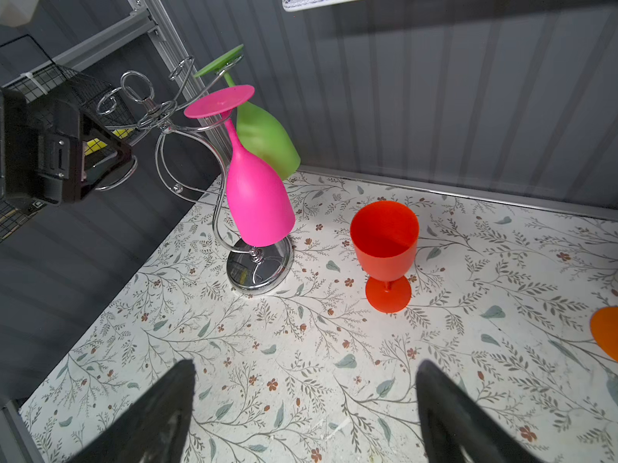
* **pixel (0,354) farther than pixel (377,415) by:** 14 centimetres
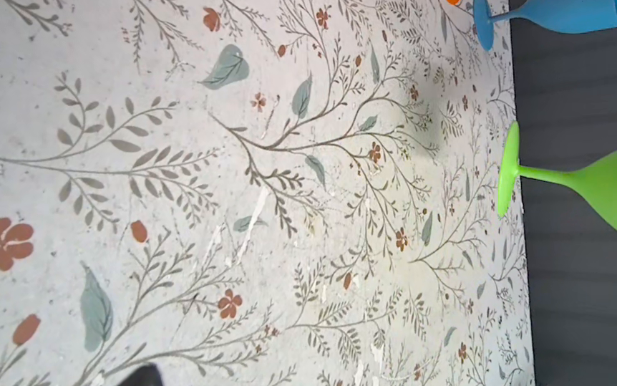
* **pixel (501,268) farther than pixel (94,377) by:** 38 centimetres
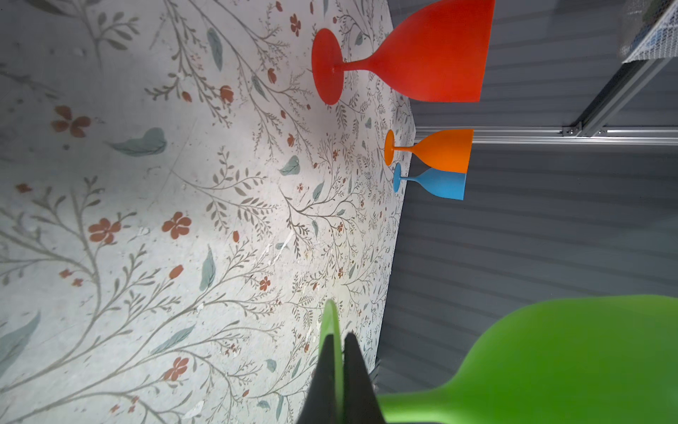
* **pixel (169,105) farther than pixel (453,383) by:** 5 centimetres
